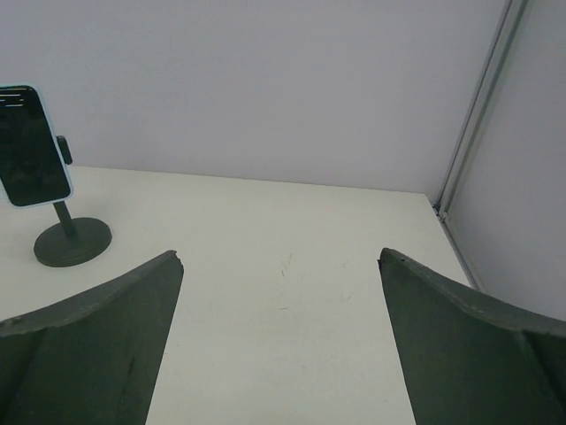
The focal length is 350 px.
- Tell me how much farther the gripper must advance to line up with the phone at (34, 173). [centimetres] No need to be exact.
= 24
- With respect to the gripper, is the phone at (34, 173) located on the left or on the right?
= left
